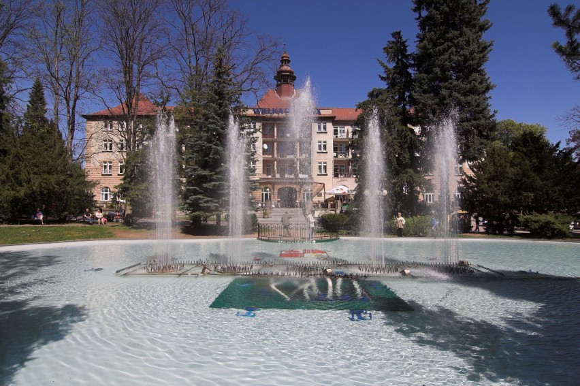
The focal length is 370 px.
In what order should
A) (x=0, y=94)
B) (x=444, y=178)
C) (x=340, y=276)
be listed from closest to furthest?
(x=340, y=276)
(x=444, y=178)
(x=0, y=94)

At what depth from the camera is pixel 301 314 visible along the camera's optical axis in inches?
280

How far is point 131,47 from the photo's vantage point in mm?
31172

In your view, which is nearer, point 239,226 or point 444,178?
point 239,226

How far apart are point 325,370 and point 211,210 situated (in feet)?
64.1

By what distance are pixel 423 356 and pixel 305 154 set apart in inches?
1487

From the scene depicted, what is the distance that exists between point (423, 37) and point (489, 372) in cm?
3067

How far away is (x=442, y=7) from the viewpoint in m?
28.9

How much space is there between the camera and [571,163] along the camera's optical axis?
2220 centimetres

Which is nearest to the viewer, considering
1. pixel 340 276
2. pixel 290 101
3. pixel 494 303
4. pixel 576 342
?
pixel 576 342

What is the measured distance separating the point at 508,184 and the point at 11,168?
114 feet

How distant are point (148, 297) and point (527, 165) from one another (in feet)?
74.8

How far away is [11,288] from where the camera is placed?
9094mm

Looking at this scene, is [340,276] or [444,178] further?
[444,178]

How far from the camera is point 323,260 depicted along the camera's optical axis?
44.6ft

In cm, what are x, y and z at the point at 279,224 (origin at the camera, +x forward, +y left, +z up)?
(2656, 76, -231)

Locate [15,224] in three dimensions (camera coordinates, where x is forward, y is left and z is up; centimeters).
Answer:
(2777, 2072, -236)

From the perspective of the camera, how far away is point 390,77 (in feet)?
96.0

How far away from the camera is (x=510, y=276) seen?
34.0ft

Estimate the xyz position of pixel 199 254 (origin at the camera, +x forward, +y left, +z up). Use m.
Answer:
(15.32, 3.78, -2.55)

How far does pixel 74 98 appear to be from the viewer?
33250 millimetres

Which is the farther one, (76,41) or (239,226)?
(76,41)

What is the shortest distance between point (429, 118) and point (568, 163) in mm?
9922
